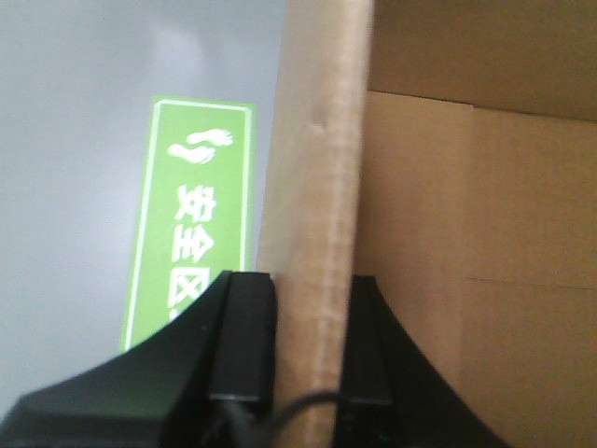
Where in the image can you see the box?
[318, 167]

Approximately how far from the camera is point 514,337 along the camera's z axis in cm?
31.8

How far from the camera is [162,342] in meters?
0.081

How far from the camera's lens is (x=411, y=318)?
31.5 cm

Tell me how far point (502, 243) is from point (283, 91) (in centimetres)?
21.7

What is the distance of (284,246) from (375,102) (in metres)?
0.247

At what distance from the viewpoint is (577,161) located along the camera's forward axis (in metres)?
0.354

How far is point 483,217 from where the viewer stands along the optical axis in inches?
13.24

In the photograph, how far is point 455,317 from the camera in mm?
319

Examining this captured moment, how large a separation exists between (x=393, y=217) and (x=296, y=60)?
7.90 inches

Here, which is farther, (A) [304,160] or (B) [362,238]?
(B) [362,238]

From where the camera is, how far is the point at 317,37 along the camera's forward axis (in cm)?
11.2

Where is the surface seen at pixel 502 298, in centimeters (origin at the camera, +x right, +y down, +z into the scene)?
(15.1, 6.7, 32.6)

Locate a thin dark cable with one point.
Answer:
(296, 405)

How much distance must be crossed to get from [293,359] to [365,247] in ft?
0.790

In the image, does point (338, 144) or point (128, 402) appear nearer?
point (128, 402)

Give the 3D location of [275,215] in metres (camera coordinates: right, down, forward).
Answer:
(-0.004, 0.004, 0.143)

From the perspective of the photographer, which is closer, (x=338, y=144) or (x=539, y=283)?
(x=338, y=144)

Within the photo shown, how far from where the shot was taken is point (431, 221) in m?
0.328
